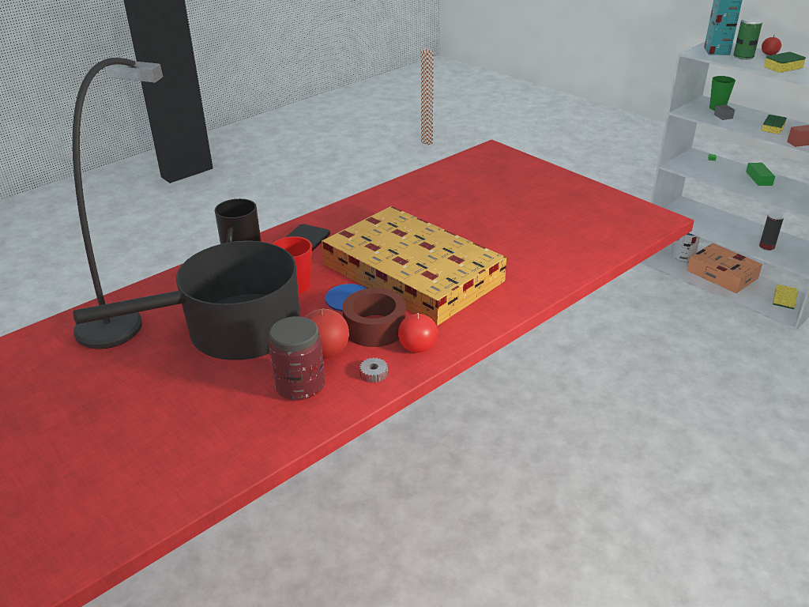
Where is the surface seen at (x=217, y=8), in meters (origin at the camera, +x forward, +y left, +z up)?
(4.081, 0.974, 1.538)

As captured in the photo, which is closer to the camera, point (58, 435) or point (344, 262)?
point (58, 435)

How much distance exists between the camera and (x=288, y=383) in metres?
1.198

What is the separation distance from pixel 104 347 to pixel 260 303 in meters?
0.298

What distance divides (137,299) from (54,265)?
222.0 centimetres

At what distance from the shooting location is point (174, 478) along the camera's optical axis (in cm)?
109.4

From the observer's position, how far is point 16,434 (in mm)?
1171

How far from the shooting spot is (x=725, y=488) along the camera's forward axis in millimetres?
2188

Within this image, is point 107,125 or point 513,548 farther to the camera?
point 107,125

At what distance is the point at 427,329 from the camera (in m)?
1.282

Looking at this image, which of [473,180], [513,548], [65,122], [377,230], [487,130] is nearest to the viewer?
[377,230]

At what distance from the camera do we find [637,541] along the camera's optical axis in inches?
80.45

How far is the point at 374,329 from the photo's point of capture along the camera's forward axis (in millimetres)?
1309

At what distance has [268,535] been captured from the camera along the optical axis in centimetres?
207.8

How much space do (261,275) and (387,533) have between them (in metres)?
0.946

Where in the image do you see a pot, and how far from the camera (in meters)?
[224, 284], 1.435 meters

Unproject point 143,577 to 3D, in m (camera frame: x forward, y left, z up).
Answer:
(1.977, 0.659, -0.691)

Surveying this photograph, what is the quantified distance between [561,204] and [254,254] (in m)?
0.713
